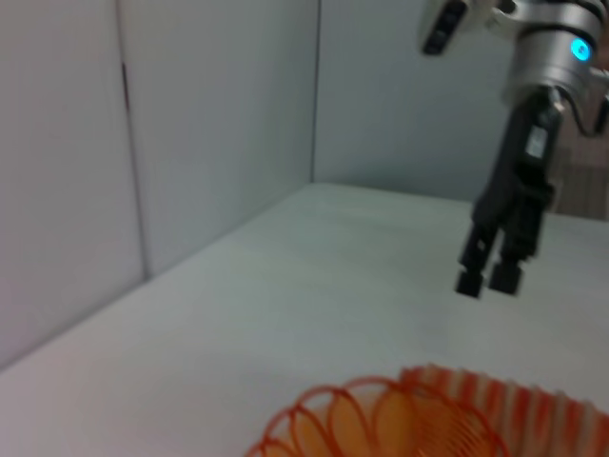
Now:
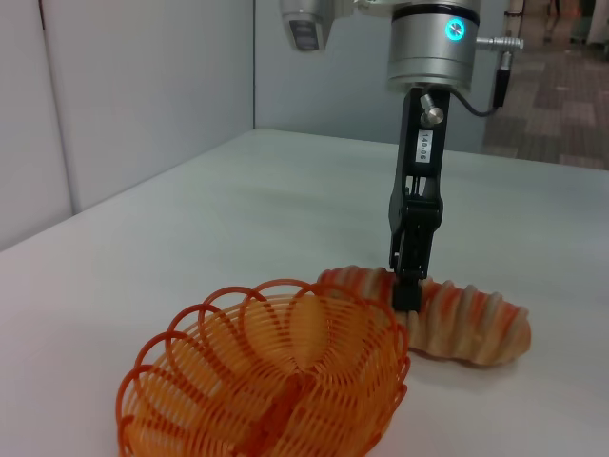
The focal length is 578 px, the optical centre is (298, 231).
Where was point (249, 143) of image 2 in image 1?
[310, 197]
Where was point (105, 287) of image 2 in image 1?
[184, 365]
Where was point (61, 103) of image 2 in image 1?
[141, 175]
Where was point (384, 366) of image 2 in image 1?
out of view
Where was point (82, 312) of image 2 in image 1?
[165, 395]
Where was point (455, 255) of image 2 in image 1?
[535, 336]
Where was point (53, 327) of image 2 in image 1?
[139, 412]
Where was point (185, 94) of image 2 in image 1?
[252, 155]
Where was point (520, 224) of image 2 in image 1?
[600, 299]
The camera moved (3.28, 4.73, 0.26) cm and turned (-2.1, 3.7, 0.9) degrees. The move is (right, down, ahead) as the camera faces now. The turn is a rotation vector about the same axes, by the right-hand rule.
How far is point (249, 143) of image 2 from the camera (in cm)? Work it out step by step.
In image 1: (310, 197)
Lens distortion: small
With the camera's turn undone = (310, 197) rotated by (2.1, -3.7, -0.9) degrees = (272, 176)
Disparity in y = 176 - 143 = 33 px
Pixels from centre = 176 - 231 = -55 px
Depth = (focal length * move down - pixels from centre * move ahead) / disparity = (578 * 4.73 - (-55) * 0.26) / 33 = (2733.94 - (-14.3)) / 33 = 2748.24 / 33 = 83.3 cm
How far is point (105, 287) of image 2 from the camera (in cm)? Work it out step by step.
In image 1: (184, 365)
Lens distortion: small
With the camera's turn undone = (184, 365) rotated by (2.1, -3.7, -0.9) degrees = (148, 347)
Disparity in y = 347 - 287 = 60 px
Pixels from centre = 347 - 231 = 116 px
Depth = (focal length * move down - pixels from centre * move ahead) / disparity = (578 * 4.73 - 116 * 0.26) / 60 = (2733.94 - 30.16) / 60 = 2703.78 / 60 = 45.1 cm
